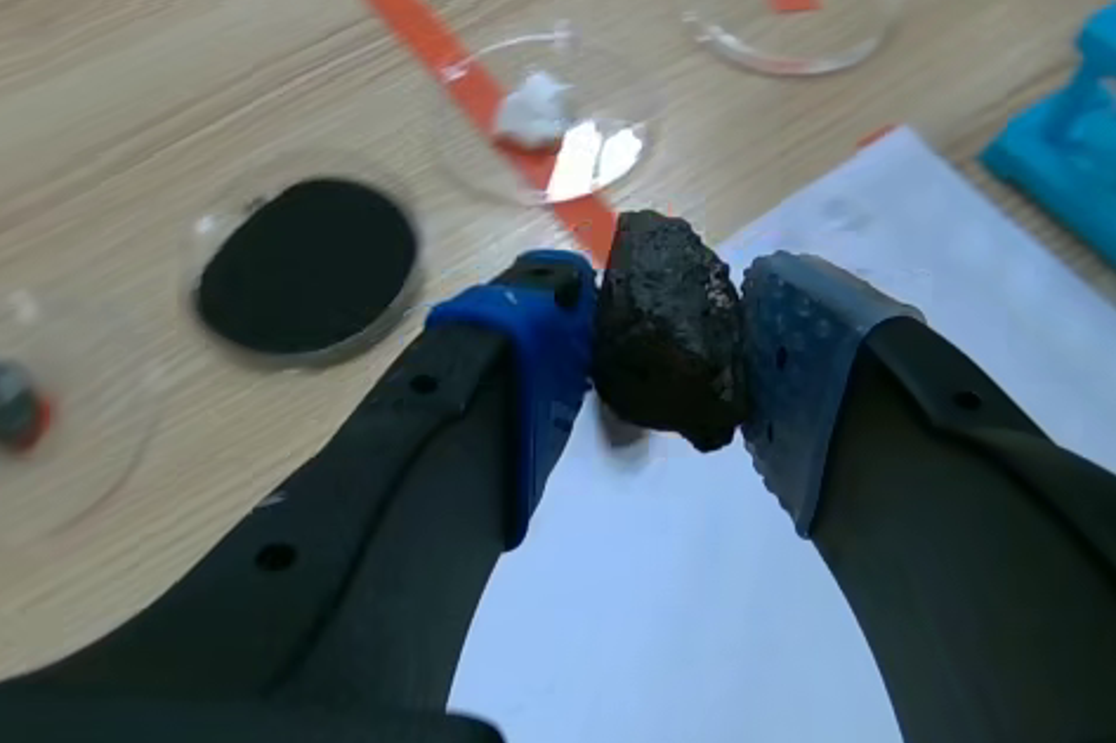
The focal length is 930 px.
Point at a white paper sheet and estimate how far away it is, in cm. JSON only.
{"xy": [666, 659], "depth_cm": 26.7}
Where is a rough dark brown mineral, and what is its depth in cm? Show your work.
Position in the image: (666, 352)
Endpoints: (595, 330), (742, 330)
Size in the image = 742 - 595 = 147 px
Real size ≈ 2.1 cm
Distance from the camera = focal length * real size / size in the image = 930 * 2.1 / 147 = 13.3 cm
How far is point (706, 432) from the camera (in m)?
0.140
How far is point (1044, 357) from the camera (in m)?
0.313
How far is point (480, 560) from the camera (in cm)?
11.6
